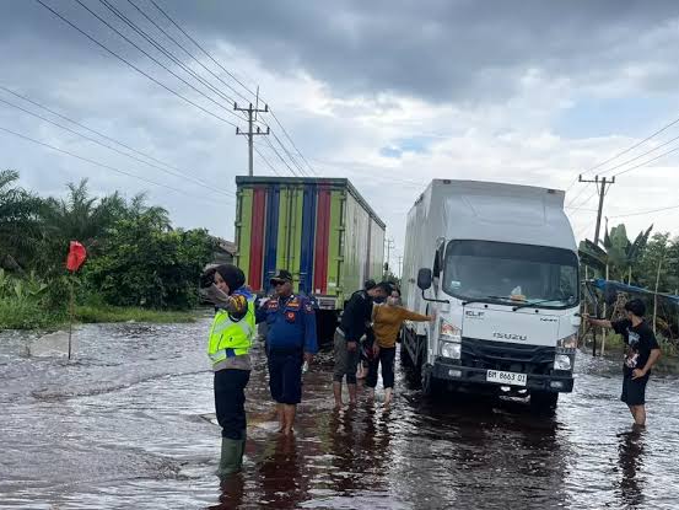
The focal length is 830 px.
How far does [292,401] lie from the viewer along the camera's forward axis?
8.69 m

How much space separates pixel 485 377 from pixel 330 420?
219 centimetres

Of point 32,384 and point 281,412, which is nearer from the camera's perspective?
point 281,412

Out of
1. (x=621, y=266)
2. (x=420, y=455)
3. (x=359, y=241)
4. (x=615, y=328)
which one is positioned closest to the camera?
(x=420, y=455)

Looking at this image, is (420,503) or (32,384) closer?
(420,503)

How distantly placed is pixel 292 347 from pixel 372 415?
250cm

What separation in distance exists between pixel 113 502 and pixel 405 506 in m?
2.22

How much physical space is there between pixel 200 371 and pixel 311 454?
6745 millimetres

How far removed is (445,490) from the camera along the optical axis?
709cm

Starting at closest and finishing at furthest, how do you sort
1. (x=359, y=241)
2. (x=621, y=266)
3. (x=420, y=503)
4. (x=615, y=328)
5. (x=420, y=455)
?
(x=420, y=503), (x=420, y=455), (x=615, y=328), (x=359, y=241), (x=621, y=266)

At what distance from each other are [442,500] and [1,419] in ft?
16.7

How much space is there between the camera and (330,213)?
17846 mm

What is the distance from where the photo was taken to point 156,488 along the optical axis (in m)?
6.57

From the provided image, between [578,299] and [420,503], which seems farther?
[578,299]

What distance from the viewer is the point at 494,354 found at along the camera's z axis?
11.0 metres

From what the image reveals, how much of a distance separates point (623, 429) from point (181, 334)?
520 inches

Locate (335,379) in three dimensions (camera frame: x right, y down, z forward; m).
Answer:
(-0.05, 1.67, 11.18)

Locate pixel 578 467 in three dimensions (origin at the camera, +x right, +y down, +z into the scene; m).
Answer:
(2.42, 2.15, 8.49)

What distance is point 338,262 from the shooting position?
17850 mm

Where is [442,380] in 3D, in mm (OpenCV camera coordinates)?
(1402, 1704, 11356)

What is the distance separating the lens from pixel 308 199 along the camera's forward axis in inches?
702

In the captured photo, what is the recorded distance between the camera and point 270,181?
1775 centimetres

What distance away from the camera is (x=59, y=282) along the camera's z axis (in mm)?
22497
